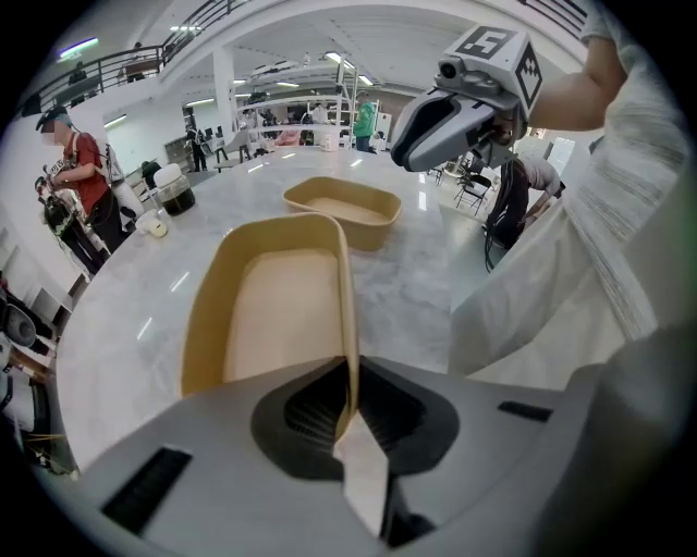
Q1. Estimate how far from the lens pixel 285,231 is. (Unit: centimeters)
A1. Around 15.4 centimeters.

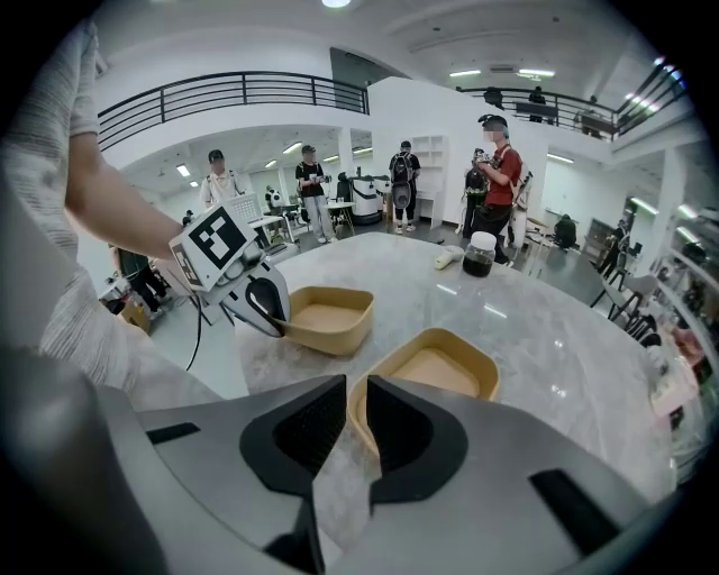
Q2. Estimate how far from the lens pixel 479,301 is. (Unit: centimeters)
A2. Around 32.4 centimeters.

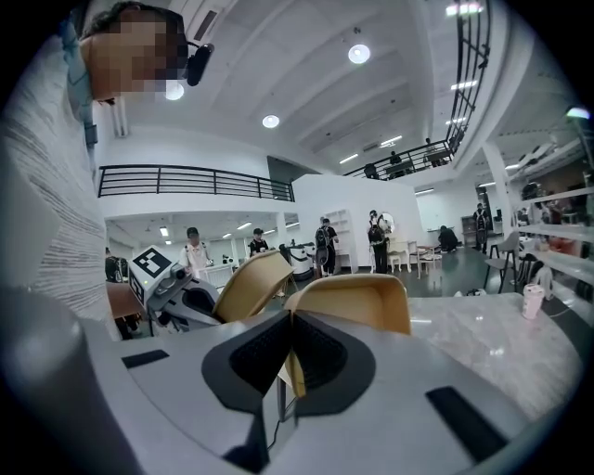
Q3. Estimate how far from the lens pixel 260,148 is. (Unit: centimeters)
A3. Around 450.1 centimeters.

